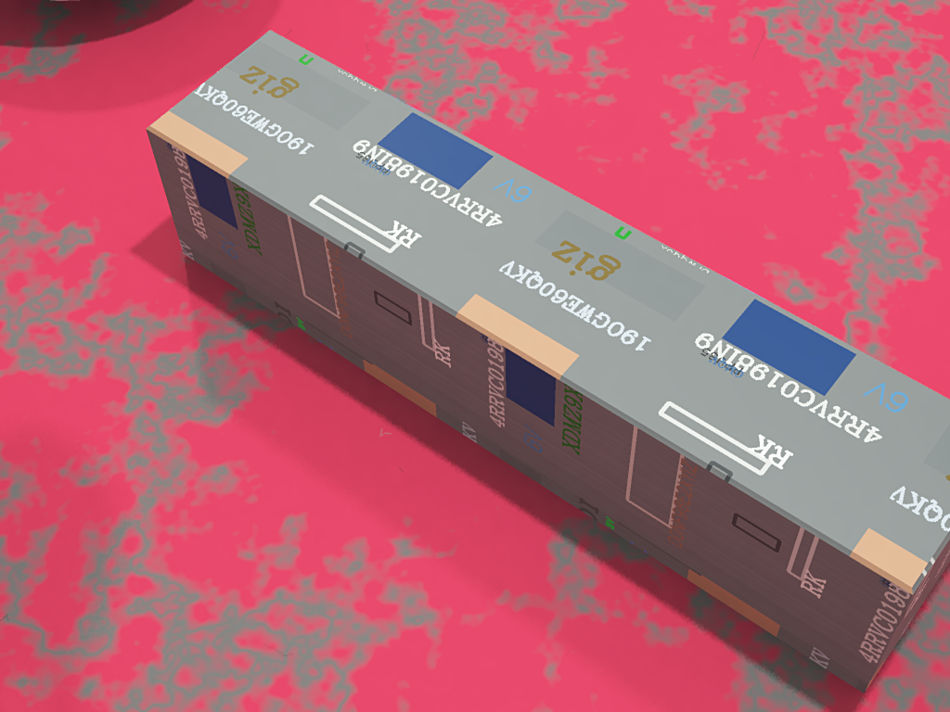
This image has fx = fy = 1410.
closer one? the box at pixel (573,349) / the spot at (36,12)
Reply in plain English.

Of the spot at (36,12) and the box at pixel (573,349), the one nearer the lens is the box at pixel (573,349).

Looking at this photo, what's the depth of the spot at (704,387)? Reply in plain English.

The spot at (704,387) sits 28.3 centimeters from the camera.

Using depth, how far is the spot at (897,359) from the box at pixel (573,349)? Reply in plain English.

The vector from the spot at (897,359) to the box at pixel (573,349) has a length of 9.8 centimeters.

